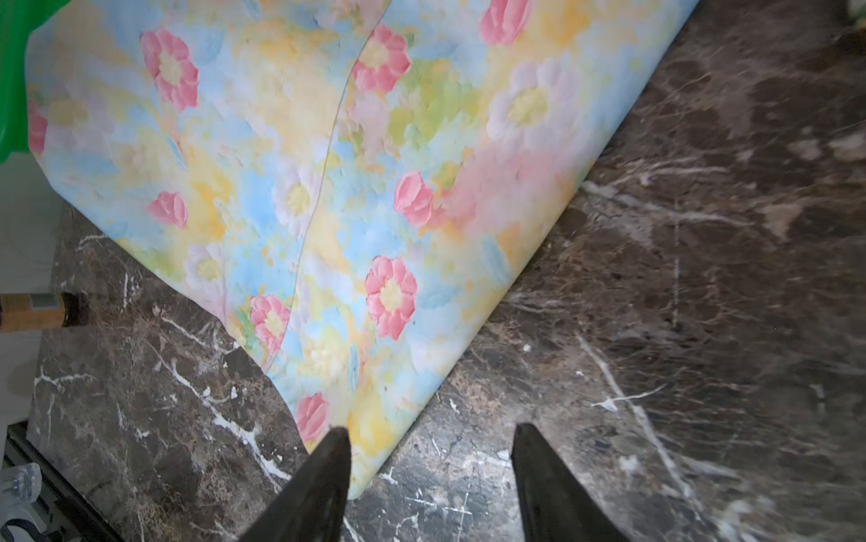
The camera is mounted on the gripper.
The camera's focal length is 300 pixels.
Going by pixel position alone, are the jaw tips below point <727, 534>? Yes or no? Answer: no
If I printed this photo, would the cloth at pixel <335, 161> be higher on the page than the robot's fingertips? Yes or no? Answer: yes
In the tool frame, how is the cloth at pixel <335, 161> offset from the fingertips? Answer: left: 6.0 cm; up: 5.8 cm; forward: 14.0 cm
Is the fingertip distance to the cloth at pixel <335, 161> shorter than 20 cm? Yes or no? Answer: yes
